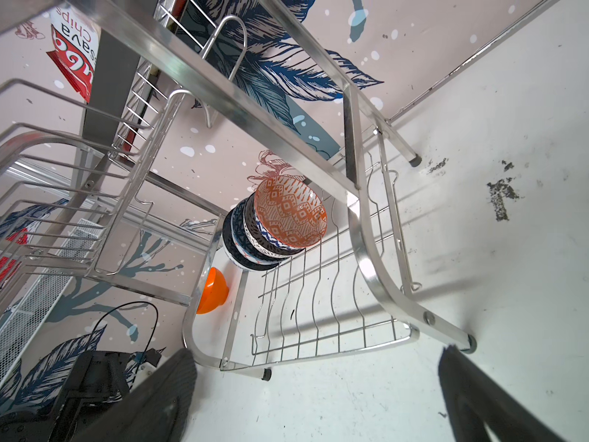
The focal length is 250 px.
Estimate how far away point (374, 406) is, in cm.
26.1
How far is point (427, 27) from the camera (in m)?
0.376
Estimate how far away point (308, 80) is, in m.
0.457
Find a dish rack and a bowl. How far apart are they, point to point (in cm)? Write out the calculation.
Dish rack: pixel (292, 335), depth: about 40.1 cm
Bowl: pixel (290, 210), depth: about 41.6 cm
Offset across the image: about 18.9 cm
Depth offset = 41.6 - 40.1 = 1.5 cm
Total distance = sqrt(offset across the image^2 + depth offset^2) = sqrt(18.9^2 + 1.5^2) = 19.0 cm
